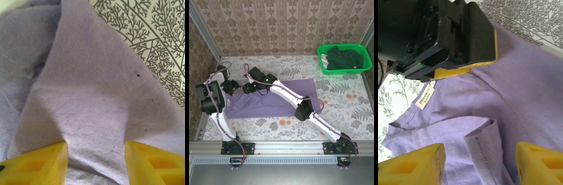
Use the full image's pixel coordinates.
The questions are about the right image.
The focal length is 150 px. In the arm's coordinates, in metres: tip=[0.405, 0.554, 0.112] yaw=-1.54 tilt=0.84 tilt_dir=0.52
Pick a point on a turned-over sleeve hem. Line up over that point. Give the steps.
Turned-over sleeve hem: at (483, 146)
Spot straight below the gripper: (517, 142)
Gap right in the image ~ -0.016 m
Gap up in the image ~ -0.001 m
Image right, in the arm's axes = (cos(yaw), sin(yaw)) = (cos(-1.54), sin(-1.54)) = (0.031, -1.000)
Image up, in the arm's axes = (-sin(yaw), cos(yaw)) = (1.000, 0.031)
Move = gap right * image right + gap up * image up = -0.016 * (0.031, -1.000) + (-0.001) * (1.000, 0.031) = (-0.001, 0.016) m
Target = tip + move = (0.405, 0.554) + (-0.001, 0.016) = (0.404, 0.570) m
Distance to move = sqrt((-0.001)**2 + 0.016**2) = 0.016 m
Lined up before the move (within 0.02 m)? 0.016 < 0.02, so yes
